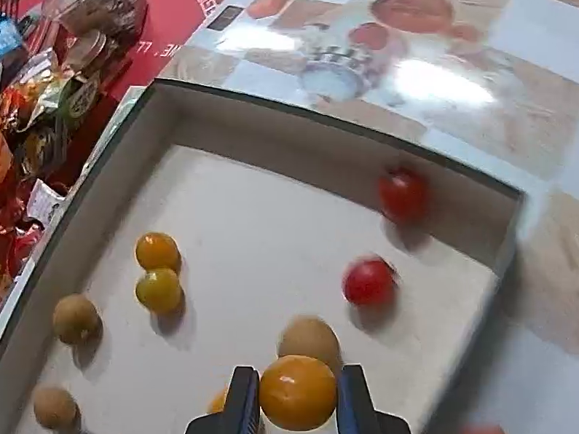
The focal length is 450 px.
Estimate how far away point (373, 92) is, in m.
0.221
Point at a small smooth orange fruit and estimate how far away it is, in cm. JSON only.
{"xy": [299, 387], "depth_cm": 11.8}
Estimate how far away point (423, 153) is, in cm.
16.6
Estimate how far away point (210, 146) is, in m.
0.244
